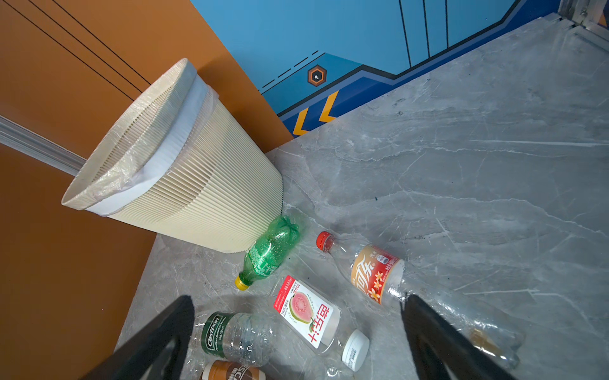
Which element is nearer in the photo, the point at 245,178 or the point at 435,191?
the point at 435,191

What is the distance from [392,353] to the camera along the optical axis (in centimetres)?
27.2

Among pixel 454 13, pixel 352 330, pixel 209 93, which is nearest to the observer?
pixel 352 330

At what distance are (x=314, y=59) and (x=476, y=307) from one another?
0.474m

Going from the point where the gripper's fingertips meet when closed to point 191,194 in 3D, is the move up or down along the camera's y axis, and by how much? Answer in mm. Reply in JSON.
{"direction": "up", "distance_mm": 36}

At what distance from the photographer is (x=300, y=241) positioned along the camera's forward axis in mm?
427

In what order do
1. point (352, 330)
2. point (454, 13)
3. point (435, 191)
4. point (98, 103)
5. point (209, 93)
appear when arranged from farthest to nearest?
point (98, 103), point (454, 13), point (209, 93), point (435, 191), point (352, 330)

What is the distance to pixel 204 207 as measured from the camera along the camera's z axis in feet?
1.129

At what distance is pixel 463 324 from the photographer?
0.814 ft

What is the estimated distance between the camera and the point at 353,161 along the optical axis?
0.453 metres

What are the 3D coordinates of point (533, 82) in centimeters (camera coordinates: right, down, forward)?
(37.5, -15.0, 33.9)

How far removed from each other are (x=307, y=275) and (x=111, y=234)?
70.1 cm

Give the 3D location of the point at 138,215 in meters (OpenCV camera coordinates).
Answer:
(-0.245, 0.045, 0.330)

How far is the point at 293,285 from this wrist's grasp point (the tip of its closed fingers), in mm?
263

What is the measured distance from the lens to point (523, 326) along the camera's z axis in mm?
227

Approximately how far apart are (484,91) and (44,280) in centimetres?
106.6

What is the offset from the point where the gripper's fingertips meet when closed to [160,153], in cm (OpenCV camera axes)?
(-17.2, -8.7, 17.7)

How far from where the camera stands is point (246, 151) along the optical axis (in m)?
0.422

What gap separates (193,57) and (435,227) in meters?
0.541

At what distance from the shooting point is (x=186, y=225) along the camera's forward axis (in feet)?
1.210

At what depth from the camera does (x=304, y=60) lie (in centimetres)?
46.2

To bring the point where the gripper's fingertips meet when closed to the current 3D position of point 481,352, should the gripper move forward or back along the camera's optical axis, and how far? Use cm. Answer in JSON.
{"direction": "back", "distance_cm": 3.2}

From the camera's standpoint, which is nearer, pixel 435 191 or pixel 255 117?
pixel 435 191

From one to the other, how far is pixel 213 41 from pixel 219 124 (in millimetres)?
190

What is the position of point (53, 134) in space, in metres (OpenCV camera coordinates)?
(-0.687, -0.130, 0.600)

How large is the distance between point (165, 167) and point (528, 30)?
64.7 centimetres
